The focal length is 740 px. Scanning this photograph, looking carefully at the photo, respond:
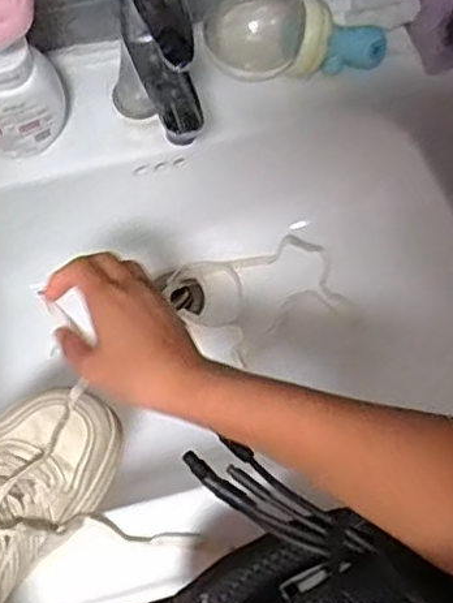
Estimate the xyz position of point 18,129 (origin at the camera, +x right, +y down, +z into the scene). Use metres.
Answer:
(-0.169, -0.139, 0.595)

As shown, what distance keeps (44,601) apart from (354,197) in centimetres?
45.1

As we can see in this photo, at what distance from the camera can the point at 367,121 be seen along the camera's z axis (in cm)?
68.5

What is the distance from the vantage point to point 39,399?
0.522 m

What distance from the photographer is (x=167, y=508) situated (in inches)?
21.76

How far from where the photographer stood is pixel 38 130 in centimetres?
60.6

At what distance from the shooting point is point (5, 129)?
591 mm

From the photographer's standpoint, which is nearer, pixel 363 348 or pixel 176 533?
pixel 176 533

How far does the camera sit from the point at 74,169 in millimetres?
671

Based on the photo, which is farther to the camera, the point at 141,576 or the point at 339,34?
the point at 339,34

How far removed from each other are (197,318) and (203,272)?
49 mm

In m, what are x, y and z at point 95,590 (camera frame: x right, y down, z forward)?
(-0.095, 0.210, 0.521)

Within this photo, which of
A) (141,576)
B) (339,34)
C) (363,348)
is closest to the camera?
(141,576)

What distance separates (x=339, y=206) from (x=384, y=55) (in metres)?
0.140

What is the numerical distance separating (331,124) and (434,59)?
0.104 meters

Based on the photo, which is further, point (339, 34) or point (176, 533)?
point (339, 34)

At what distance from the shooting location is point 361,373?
744 millimetres

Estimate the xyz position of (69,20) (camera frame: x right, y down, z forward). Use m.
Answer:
(-0.138, -0.244, 0.647)

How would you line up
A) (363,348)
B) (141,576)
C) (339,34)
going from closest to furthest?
(141,576) → (339,34) → (363,348)

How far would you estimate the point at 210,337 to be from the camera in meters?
0.745

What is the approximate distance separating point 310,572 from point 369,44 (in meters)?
0.458

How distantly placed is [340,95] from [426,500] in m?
0.428

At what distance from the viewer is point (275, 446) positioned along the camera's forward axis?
16.27 inches
